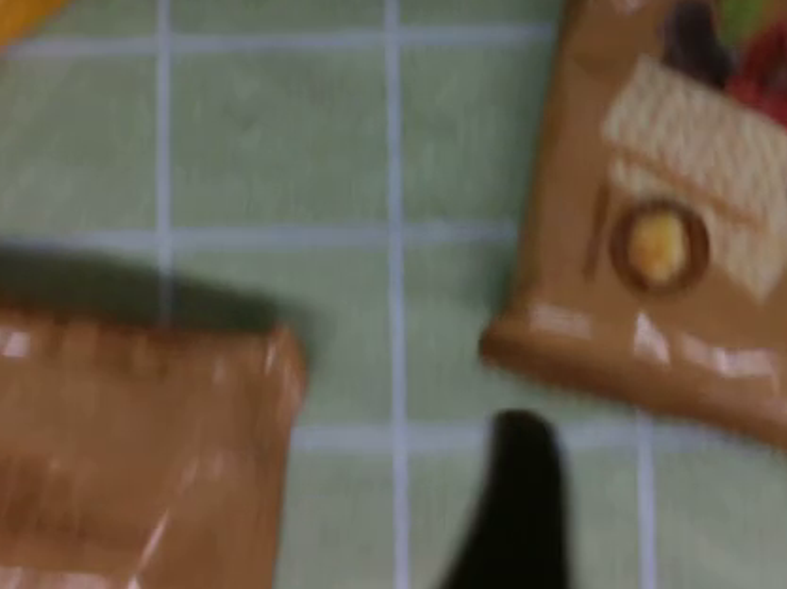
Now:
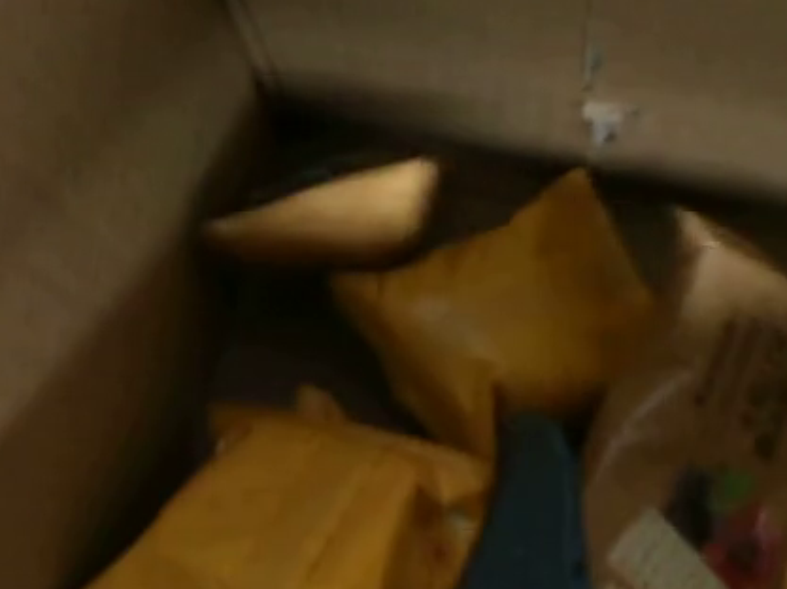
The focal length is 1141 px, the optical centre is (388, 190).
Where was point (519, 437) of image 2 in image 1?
on the gripper
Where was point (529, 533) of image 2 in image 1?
on the gripper
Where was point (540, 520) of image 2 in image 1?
on the gripper
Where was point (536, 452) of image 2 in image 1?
on the gripper
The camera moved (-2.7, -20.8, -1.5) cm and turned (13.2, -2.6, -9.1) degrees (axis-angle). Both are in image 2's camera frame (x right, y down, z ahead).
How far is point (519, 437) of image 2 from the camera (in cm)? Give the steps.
In image 1: it moves with the camera, so can't triangulate
Depth ≈ 10.8 cm
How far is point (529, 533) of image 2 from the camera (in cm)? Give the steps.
In image 1: it moves with the camera, so can't triangulate
Depth ≈ 9.1 cm
